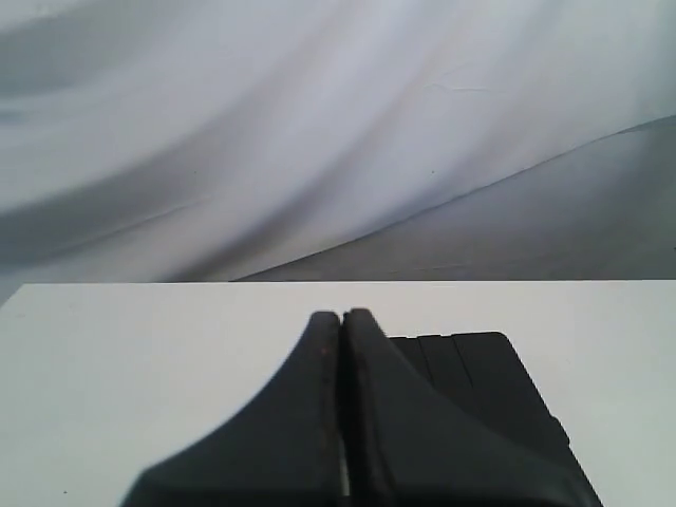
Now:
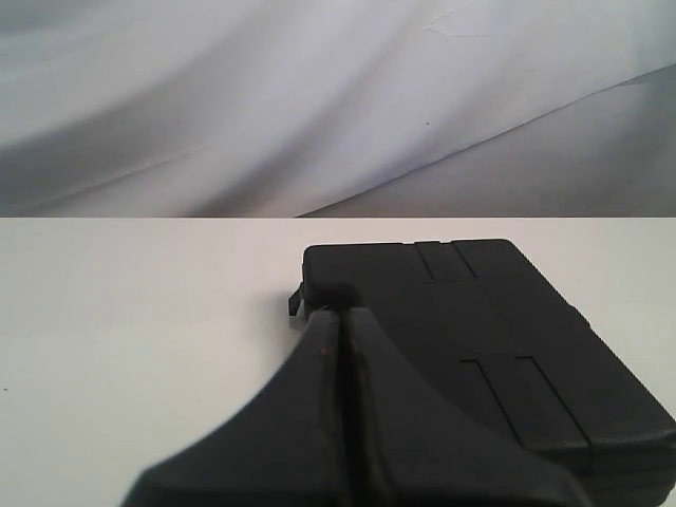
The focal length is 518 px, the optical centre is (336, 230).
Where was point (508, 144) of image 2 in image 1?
[511, 188]
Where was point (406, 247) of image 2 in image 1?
[409, 341]
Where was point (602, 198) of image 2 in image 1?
[602, 235]
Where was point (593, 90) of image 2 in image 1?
[593, 138]
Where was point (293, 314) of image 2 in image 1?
hidden
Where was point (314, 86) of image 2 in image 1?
[324, 138]
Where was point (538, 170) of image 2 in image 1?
[539, 211]
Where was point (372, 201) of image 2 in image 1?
[380, 240]
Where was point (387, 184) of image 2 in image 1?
[394, 225]
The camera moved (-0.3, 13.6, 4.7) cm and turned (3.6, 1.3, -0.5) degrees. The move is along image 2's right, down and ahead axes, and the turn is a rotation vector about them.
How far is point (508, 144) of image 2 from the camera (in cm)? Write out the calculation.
Same point in image 1: (511, 188)
Lens distortion: small
With the camera's turn undone = (511, 188) rotated by (-3.6, -1.3, 0.5) degrees = (498, 222)
Shift in y = 222 - 144 = 78 px
Pixels from centre = 222 - 230 = -8 px
Depth = (focal length · move down - pixels from centre · move ahead) / shift = (518 · 13.6 - (-8) · 4.7) / 78 = (7044.8 - (-37.6)) / 78 = 7082.4 / 78 = 90.8 cm
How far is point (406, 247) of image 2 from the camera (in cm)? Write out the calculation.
Same point in image 1: (409, 341)
Lens distortion: small
With the camera's turn undone = (409, 341) rotated by (-3.6, -1.3, 0.5) degrees = (397, 376)
Shift in y = 376 - 247 = 129 px
Pixels from centre = 376 - 230 = 146 px
Depth = (focal length · move down - pixels from centre · move ahead) / shift = (518 · 13.6 - 146 · 4.7) / 129 = (7044.8 - 686.2) / 129 = 6358.6 / 129 = 49.3 cm
